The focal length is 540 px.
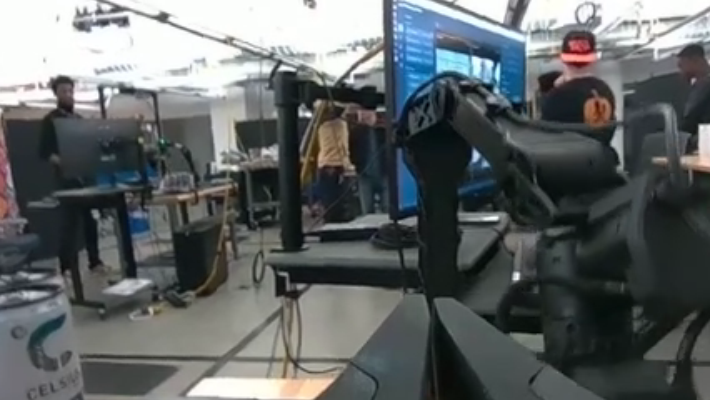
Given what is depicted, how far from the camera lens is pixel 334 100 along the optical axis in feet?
3.95

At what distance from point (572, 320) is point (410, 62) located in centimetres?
74.0

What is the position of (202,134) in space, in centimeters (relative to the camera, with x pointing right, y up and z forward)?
(-149.8, 64.5, 544.2)

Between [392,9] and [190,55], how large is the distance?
15.835ft

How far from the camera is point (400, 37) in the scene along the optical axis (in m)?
0.97

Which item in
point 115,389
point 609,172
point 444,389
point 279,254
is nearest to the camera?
point 444,389

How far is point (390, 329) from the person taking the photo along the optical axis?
87 millimetres

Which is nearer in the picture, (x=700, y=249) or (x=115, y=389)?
(x=700, y=249)

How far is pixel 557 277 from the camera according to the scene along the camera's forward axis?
34.6 centimetres

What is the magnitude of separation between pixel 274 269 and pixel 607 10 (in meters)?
4.52

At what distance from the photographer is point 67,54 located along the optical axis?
202.78 inches

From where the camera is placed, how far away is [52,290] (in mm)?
346

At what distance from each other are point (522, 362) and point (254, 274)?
479.7 centimetres

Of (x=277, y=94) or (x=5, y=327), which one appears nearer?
(x=5, y=327)

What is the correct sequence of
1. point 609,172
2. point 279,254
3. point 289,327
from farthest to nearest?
1. point 289,327
2. point 279,254
3. point 609,172

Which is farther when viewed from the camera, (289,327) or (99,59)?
(99,59)

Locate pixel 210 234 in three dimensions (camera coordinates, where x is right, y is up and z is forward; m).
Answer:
(-1.202, -0.291, 4.578)

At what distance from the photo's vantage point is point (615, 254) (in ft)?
1.01

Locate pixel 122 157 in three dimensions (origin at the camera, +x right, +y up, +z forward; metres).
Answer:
(-1.772, 0.321, 4.223)

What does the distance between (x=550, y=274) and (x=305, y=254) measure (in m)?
0.84

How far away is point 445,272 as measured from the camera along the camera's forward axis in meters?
0.63

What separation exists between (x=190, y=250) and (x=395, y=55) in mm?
3797

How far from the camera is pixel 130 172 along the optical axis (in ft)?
14.00
